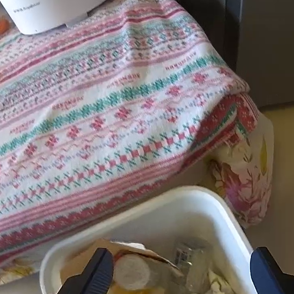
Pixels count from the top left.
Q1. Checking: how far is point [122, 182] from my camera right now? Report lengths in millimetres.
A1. 221 mm.

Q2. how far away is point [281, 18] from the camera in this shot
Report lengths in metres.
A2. 0.342 m.

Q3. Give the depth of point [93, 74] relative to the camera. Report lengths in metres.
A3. 0.301 m.

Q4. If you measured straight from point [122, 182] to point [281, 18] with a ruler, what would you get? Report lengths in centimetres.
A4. 37.2 cm.

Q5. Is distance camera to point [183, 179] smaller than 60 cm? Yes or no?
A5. Yes.

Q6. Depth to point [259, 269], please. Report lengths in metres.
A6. 0.087 m.

